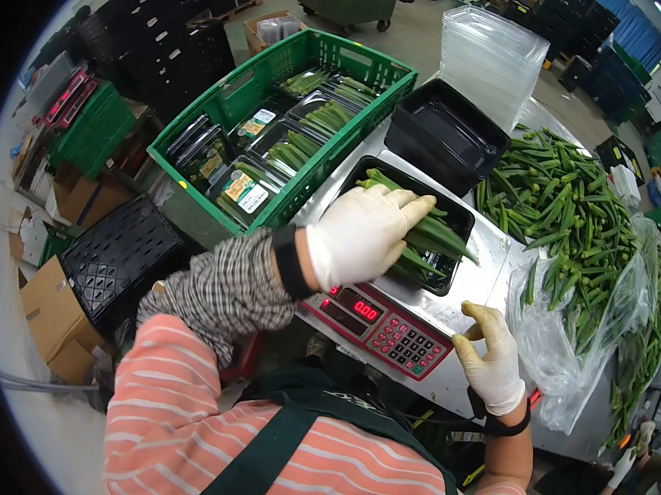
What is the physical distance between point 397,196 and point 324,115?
464mm

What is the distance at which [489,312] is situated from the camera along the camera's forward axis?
23.8cm

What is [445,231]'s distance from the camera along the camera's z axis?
0.768 ft

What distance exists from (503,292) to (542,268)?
152 mm

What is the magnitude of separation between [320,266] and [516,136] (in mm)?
776

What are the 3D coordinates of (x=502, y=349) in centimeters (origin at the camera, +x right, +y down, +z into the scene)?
(17.8, 10.9, 20.4)

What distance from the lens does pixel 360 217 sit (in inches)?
8.38

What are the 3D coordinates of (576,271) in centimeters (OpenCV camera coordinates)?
(63.3, 6.3, 42.1)

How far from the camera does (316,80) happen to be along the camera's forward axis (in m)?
0.637

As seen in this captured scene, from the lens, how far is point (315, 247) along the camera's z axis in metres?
0.206

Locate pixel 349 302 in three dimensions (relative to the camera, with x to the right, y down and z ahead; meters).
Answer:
(0.029, 0.088, 0.403)

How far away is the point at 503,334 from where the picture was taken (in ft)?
0.702

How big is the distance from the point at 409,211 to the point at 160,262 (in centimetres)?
109.5

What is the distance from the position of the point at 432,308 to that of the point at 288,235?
10.03 inches

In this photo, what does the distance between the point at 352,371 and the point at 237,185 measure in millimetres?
1016

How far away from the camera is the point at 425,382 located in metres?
0.417

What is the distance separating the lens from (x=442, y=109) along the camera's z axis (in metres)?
0.425

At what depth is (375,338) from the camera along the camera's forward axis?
0.397 metres
